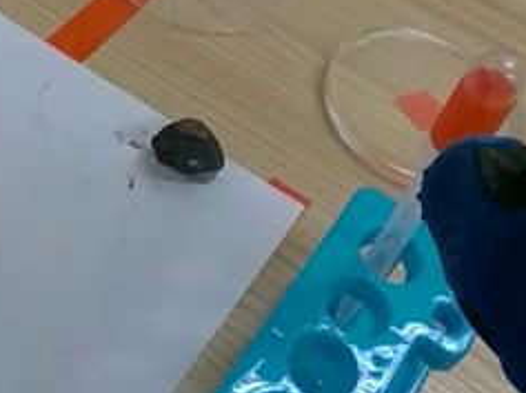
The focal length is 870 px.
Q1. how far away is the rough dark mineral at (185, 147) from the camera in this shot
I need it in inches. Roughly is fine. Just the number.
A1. 13

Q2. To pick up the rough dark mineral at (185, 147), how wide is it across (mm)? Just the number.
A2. 24

